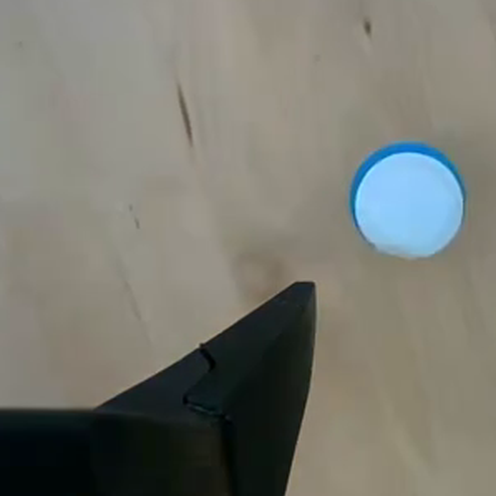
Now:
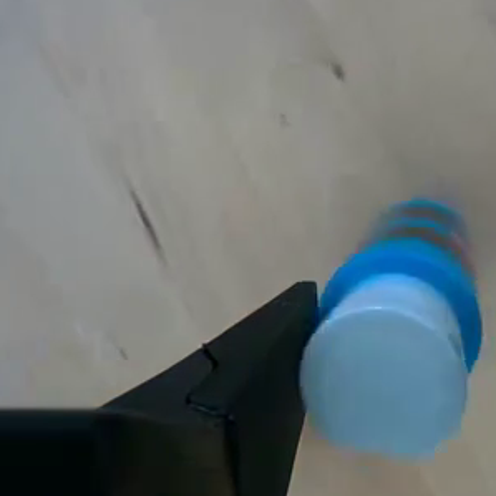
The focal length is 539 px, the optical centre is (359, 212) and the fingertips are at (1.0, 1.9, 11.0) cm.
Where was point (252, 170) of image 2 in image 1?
[283, 93]
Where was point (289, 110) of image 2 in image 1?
[322, 52]
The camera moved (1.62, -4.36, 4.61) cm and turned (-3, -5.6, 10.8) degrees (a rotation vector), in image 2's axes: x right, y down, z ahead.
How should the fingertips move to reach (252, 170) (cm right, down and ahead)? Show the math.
Match in image 1: (283, 93)
Lens distortion: small
Corrected for the turn = (283, 93) rotated by (3, 5.6, -10.8) degrees = (312, 76)
Disparity in y = 76 - 170 = -94 px
Pixels from centre = 76 - 212 = -136 px
Depth = (focal length · move down - pixels from centre · move ahead) / disparity = (539 · (-4.36) - (-136) · 4.61) / (-94) = (-2350.04 - (-626.96)) / (-94) = -1723.08 / (-94) = 18.3 cm
Right of the camera = (x - centre x) · depth / focal length = (252 - 359) · 18.3 / 539 = -3.6 cm
Down from the camera = (y - centre y) · depth / focal length = (170 - 212) · 18.3 / 539 = -1.4 cm
From the fingertips = (right, down, depth) - fingertips = (-3.6, -1.4, 18.3) - (1.0, 1.9, 11.0) = (-4.6, -3.3, 7.3) cm
Is that point where the fingertips would close? no
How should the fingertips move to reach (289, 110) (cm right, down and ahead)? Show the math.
Match in image 1: (322, 52)
Lens distortion: small
Corrected for the turn = (322, 52) rotated by (3, 5.6, -10.8) degrees = (342, 27)
Disparity in y = 27 - 110 = -83 px
Pixels from centre = 27 - 212 = -185 px
Depth = (focal length · move down - pixels from centre · move ahead) / disparity = (539 · (-4.36) - (-185) · 4.61) / (-83) = (-2350.04 - (-852.85)) / (-83) = -1497.19 / (-83) = 18.0 cm
Right of the camera = (x - centre x) · depth / focal length = (289 - 359) · 18.0 / 539 = -2.3 cm
Down from the camera = (y - centre y) · depth / focal length = (110 - 212) · 18.0 / 539 = -3.4 cm
From the fingertips = (right, down, depth) - fingertips = (-2.3, -3.4, 18.0) - (1.0, 1.9, 11.0) = (-3.3, -5.3, 7.0) cm
Is that point where the fingertips would close? no
